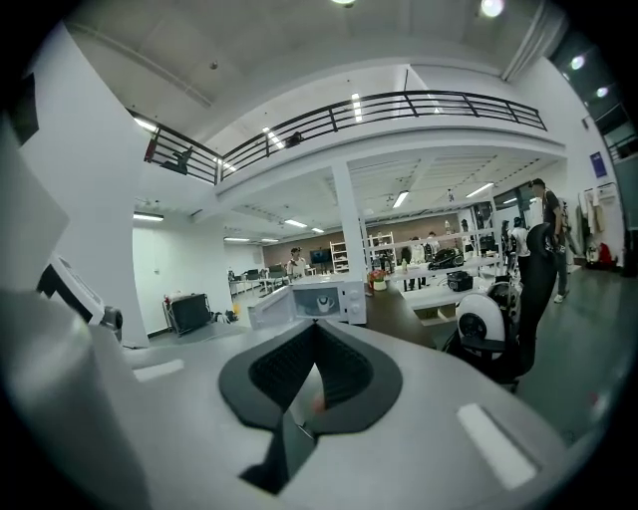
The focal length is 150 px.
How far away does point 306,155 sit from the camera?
1883 mm

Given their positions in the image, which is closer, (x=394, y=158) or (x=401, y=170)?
(x=394, y=158)

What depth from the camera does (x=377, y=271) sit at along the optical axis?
127.4 centimetres

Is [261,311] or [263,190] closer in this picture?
[261,311]

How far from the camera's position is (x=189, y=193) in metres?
2.02

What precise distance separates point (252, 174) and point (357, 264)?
6.755 ft

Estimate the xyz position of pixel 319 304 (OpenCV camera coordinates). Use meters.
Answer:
(0.002, 0.301, 0.847)

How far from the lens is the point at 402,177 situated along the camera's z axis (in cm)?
277.0

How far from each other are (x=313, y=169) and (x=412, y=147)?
1299mm

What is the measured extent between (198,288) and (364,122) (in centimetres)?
476.8

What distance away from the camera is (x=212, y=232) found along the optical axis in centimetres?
360.8

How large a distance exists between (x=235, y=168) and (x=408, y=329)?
356.7cm

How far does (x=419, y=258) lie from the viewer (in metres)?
3.63

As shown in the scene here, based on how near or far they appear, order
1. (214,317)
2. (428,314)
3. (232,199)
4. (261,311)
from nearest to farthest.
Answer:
(261,311) < (428,314) < (232,199) < (214,317)

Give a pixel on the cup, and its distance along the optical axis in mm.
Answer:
(324, 302), 840 mm

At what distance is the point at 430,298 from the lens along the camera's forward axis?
1.70 metres

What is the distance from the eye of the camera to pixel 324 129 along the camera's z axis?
204.2cm

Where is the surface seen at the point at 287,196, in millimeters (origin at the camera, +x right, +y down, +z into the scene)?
(-696, -1230, 3163)
